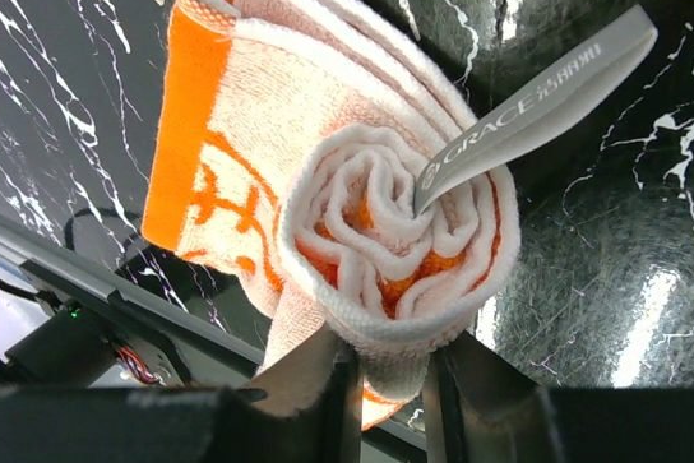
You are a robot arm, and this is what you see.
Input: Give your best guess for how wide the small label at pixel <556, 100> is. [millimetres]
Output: Side to side, the width of the small label at pixel <556, 100> is about 12 millimetres.
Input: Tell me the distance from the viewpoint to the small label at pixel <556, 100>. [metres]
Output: The depth of the small label at pixel <556, 100> is 0.097 metres.
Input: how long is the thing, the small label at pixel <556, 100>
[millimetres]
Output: Measured along its longest side, the small label at pixel <556, 100> is about 56 millimetres.
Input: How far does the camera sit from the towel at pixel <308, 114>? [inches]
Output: From the lens, the towel at pixel <308, 114> is about 5.1 inches away.
